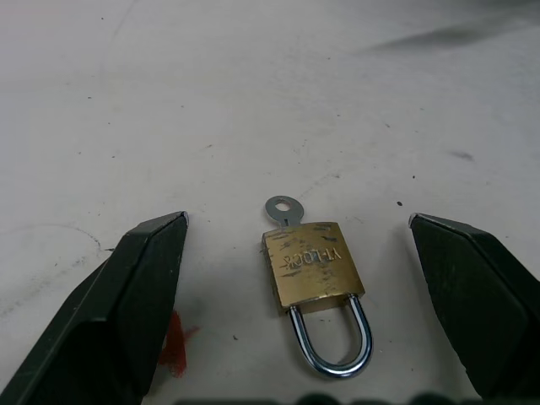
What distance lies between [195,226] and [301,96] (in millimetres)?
78

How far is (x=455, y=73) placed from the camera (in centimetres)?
16.7

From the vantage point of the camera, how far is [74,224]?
0.100m

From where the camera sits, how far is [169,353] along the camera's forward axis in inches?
3.20

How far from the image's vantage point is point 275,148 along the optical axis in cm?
12.6

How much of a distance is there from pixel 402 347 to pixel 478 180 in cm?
7.5

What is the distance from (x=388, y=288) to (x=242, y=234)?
0.151ft

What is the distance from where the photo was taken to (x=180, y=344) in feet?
0.271

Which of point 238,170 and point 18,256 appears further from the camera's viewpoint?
point 238,170

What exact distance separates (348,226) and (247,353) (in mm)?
51

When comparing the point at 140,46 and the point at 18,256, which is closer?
the point at 18,256

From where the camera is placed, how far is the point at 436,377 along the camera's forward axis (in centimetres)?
8.2

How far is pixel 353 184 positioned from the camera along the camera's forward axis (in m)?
0.119

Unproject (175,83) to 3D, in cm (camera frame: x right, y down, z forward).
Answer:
(-4.1, -5.2, 14.3)

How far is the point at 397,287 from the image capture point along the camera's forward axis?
9.7 centimetres

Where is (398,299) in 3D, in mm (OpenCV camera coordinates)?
(37, 27, 94)

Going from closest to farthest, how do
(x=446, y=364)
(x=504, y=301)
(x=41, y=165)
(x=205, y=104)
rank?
1. (x=504, y=301)
2. (x=446, y=364)
3. (x=41, y=165)
4. (x=205, y=104)
